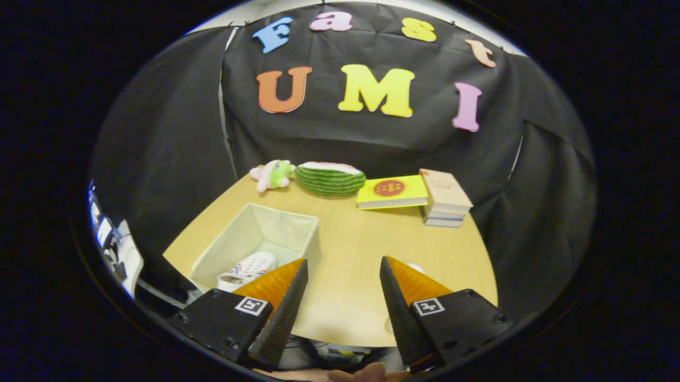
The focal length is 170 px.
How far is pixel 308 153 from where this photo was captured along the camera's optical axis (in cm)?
85.7

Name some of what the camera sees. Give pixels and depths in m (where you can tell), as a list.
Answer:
- white perforated shoe [249, 268]
- watermelon-slice cushion [329, 179]: 0.636 m
- wooden table [372, 249]: 0.486 m
- yellow book [392, 192]: 0.633 m
- open cream fabric storage box [298, 219]: 0.361 m

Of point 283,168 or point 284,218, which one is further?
point 283,168

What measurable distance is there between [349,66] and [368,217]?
77.6cm

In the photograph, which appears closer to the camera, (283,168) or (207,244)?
(207,244)

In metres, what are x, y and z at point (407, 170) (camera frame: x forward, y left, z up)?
(0.834, -0.320, 0.135)

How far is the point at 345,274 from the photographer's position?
0.406m

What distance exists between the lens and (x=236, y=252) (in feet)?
1.117

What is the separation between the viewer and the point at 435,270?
0.407 metres

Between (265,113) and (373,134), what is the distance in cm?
58.5

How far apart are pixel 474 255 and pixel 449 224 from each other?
0.586 ft

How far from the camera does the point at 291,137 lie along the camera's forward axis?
820 mm

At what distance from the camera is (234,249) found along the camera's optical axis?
0.336 m

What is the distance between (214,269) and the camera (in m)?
0.257

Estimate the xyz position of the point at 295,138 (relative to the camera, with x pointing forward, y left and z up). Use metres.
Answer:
(0.822, 0.254, 0.322)

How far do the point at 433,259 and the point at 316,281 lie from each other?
0.355m

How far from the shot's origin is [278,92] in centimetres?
68.0

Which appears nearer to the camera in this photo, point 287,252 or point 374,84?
point 287,252
